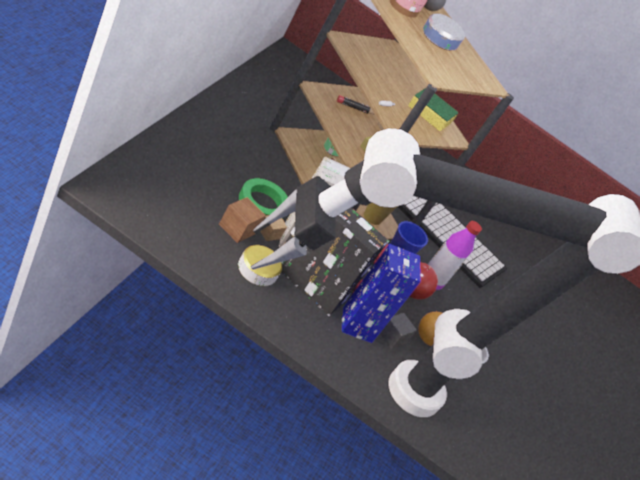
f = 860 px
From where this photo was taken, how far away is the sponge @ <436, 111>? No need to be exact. About 1.8 meters.
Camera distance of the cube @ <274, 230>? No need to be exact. About 1.8 meters.
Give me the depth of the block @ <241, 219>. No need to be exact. About 1.8 meters.
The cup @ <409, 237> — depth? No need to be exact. About 2.0 meters.
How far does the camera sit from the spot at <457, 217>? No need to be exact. About 2.2 meters.
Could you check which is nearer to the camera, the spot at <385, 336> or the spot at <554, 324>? The spot at <385, 336>.
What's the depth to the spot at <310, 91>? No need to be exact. About 2.0 meters.
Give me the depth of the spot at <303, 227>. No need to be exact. About 1.4 meters.
